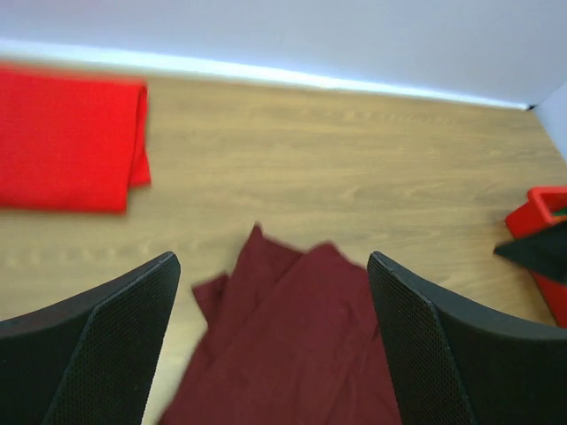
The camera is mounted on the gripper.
[INFO] the maroon t-shirt at column 288, row 341 distance to camera: 40 cm
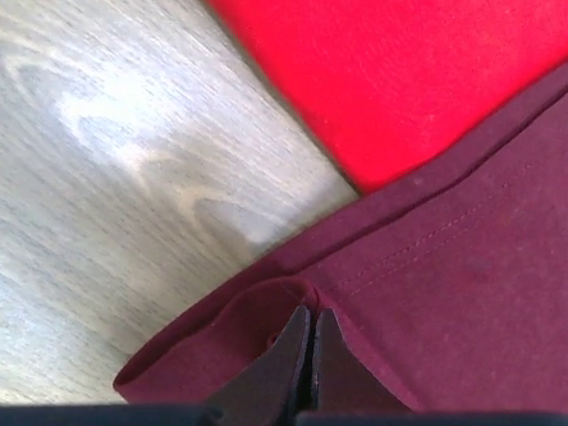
[INFO] the spot at column 412, row 96 distance to camera: 17 cm
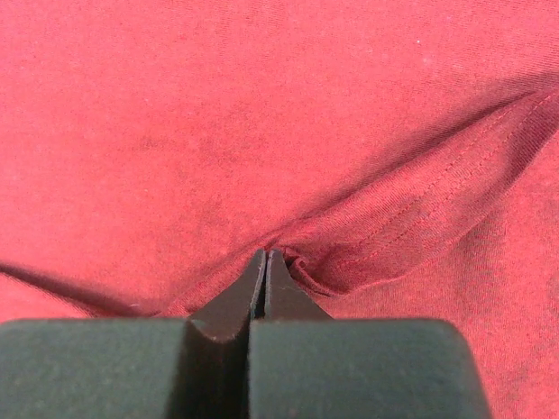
[INFO] the spot at column 394, row 113 distance to camera: 14 cm
